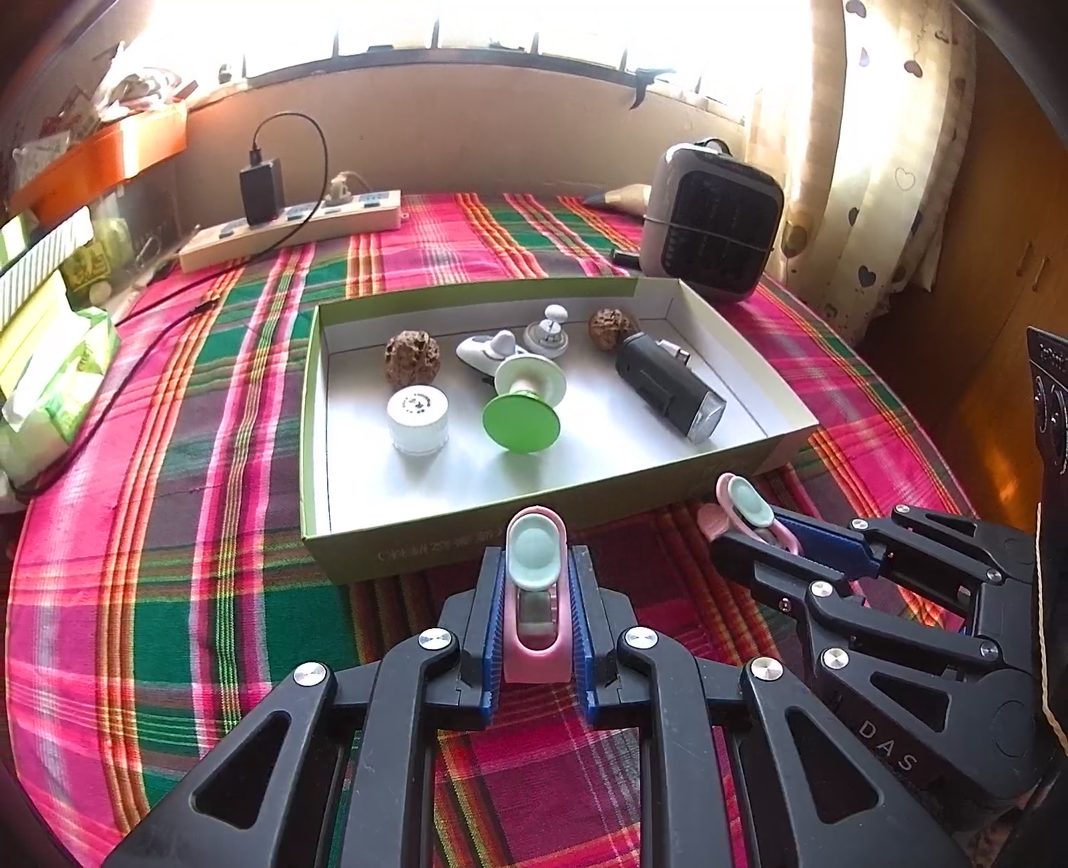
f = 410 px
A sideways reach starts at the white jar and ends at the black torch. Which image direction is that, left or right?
Right
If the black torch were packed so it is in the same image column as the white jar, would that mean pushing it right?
No
